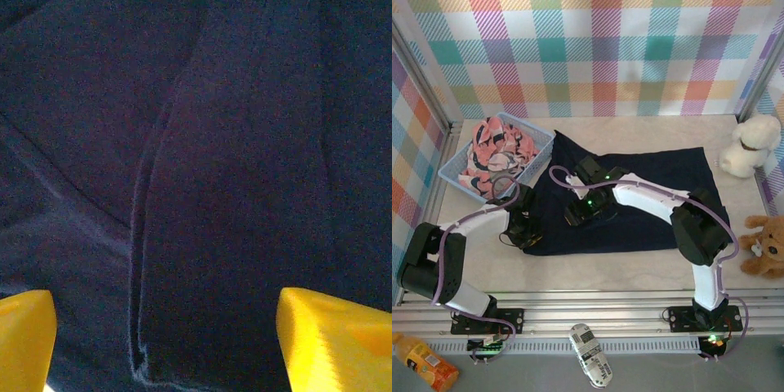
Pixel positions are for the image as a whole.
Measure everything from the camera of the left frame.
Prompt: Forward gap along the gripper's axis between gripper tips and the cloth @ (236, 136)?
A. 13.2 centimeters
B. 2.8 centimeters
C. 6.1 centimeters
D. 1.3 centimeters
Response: C.

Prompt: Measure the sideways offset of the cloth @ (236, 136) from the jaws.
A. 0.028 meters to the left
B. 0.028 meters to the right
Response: B.

